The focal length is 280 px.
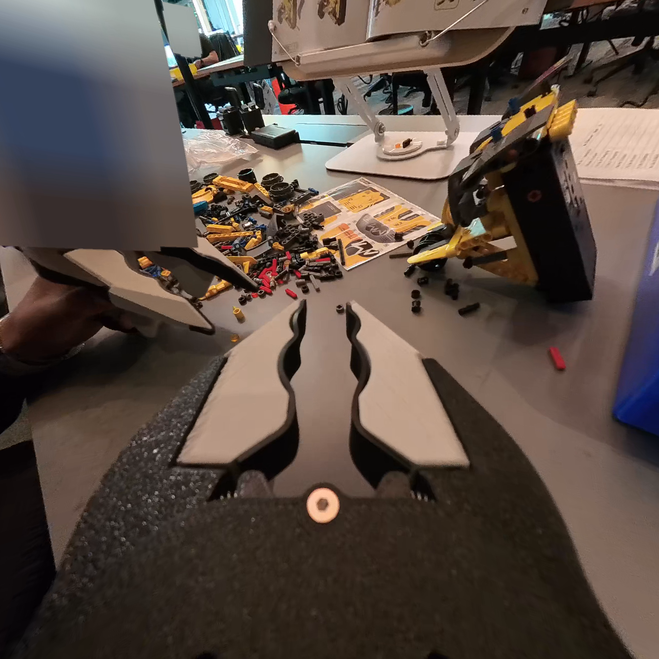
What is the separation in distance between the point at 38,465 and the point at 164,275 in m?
0.21

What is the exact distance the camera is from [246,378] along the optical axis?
86 mm

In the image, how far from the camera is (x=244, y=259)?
0.32 m

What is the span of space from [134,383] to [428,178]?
16.41 inches

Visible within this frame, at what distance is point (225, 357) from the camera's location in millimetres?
94

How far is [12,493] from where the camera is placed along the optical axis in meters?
0.20

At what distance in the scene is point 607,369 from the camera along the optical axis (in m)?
0.17

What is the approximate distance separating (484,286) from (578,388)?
3.99 inches

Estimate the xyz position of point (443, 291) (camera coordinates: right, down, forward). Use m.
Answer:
(0.099, -0.033, 0.240)

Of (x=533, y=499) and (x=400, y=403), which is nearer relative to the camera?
(x=533, y=499)

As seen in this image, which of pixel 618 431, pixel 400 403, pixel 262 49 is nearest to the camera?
pixel 400 403

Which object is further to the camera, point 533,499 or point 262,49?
point 262,49

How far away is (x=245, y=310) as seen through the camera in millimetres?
276

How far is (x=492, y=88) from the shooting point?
2.87 meters

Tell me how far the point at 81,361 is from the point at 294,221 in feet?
0.95

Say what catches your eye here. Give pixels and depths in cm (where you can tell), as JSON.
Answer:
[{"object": "lone red pin", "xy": [557, 357], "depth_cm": 17.7}, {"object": "small black bushing", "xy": [339, 309]}, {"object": "sticker sheet", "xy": [367, 221], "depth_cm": 34.2}]

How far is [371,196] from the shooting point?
1.248ft

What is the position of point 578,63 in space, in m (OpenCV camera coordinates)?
(2.432, -2.596, 2.700)
